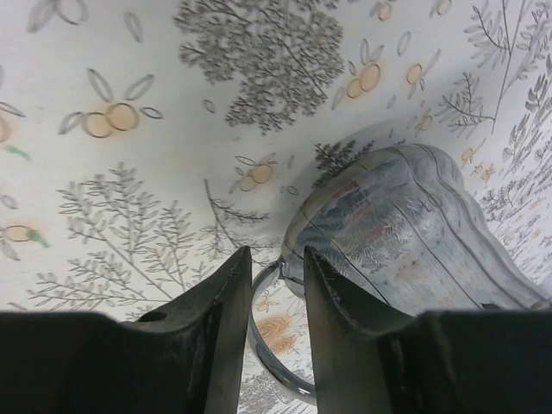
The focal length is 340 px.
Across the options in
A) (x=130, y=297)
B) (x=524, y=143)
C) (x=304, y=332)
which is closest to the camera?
(x=130, y=297)

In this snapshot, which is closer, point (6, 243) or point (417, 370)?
point (417, 370)

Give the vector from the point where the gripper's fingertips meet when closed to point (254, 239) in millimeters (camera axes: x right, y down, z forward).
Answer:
(-12, -4, 28)

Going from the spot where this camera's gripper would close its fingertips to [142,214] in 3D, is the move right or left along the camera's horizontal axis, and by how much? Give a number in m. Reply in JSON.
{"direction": "left", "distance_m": 0.054}

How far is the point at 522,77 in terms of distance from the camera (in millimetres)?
181

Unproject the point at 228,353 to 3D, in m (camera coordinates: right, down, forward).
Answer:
(-0.012, 0.033, 0.079)

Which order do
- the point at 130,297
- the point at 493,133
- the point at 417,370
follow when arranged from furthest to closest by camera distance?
the point at 493,133
the point at 130,297
the point at 417,370

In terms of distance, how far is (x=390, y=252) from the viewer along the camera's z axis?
16.0cm

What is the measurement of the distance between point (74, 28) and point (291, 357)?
0.306 metres

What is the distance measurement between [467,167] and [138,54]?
0.679 feet

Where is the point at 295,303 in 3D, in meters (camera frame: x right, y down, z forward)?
(0.012, 0.067, 0.246)

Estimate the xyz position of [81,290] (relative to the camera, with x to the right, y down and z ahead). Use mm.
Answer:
(-89, 36, 151)

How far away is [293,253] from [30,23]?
125mm

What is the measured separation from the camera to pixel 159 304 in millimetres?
181

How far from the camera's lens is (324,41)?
0.392ft

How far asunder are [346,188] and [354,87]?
0.046 metres

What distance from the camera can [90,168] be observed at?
11.5 centimetres

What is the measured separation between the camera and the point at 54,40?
0.087m

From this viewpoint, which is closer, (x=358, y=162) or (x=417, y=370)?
(x=417, y=370)

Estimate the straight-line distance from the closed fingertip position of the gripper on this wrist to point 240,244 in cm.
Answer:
3.3

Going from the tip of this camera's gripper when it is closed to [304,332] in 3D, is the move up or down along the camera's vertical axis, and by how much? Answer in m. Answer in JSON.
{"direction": "down", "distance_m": 0.086}

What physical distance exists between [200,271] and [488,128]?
0.612ft

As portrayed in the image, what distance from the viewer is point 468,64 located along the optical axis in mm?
157

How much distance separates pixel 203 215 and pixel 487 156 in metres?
0.189

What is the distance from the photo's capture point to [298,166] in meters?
0.155

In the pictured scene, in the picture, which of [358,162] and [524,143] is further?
[524,143]

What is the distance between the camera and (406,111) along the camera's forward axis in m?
0.161
